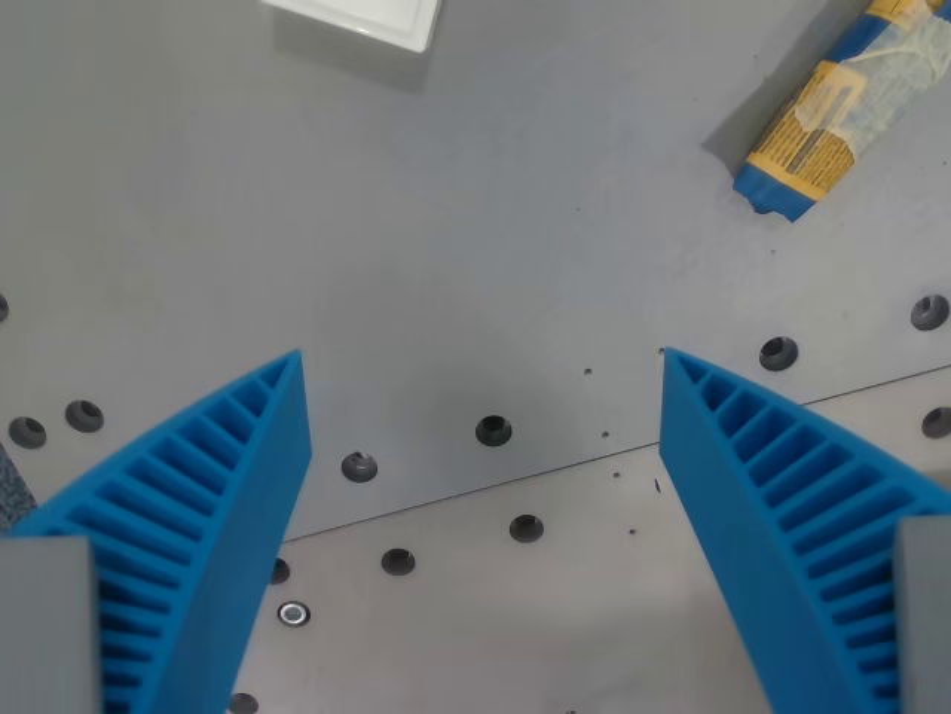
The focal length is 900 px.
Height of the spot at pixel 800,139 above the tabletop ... 28 mm.
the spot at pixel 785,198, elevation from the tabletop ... 27 mm.
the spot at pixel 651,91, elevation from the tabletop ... 0 mm.
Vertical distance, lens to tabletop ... 388 mm.
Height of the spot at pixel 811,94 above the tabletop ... 21 mm.
